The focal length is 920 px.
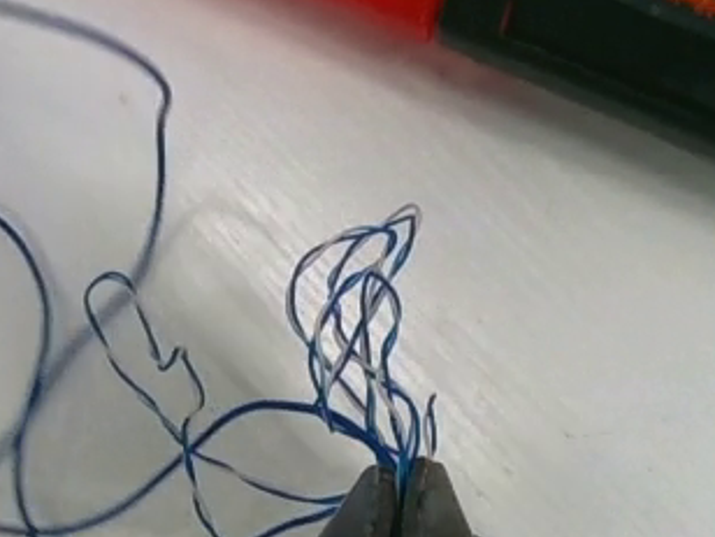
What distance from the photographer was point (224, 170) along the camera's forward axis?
0.825ft

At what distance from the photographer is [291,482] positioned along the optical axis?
0.224 m

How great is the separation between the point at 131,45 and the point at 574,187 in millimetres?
128

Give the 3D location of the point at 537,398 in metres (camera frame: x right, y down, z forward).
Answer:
(0.044, 0.032, 0.222)

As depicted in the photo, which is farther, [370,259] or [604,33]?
[370,259]

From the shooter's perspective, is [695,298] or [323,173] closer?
[695,298]

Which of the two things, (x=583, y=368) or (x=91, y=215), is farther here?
(x=91, y=215)

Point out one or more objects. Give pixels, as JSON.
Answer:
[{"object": "blue cables", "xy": [367, 373]}]

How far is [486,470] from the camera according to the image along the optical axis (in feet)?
0.715

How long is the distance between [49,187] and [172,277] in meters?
0.044

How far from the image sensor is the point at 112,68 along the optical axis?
10.44 inches

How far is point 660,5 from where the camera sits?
0.201 m

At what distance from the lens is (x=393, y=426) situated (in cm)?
22.4

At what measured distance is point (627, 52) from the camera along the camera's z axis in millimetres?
207

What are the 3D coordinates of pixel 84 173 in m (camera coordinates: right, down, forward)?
(-0.073, -0.025, 0.257)

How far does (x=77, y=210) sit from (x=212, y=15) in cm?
6.6

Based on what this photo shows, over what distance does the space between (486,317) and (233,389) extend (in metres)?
0.066

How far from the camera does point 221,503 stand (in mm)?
225
